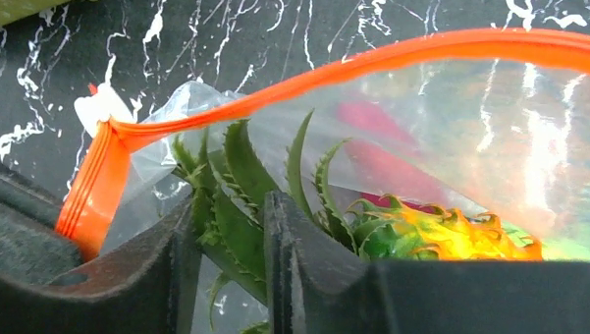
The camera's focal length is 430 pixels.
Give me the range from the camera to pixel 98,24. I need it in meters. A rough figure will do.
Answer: The camera is 0.38 m from pixel 98,24.
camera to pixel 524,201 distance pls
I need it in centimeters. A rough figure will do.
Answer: 30 cm, roughly.
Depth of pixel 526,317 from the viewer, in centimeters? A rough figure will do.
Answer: Roughly 3 cm from the viewpoint.
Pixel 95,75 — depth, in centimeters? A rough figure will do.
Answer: It's about 38 cm away.
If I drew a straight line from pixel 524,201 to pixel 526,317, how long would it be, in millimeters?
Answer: Around 305 mm.
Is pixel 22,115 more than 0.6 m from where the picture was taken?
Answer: No.
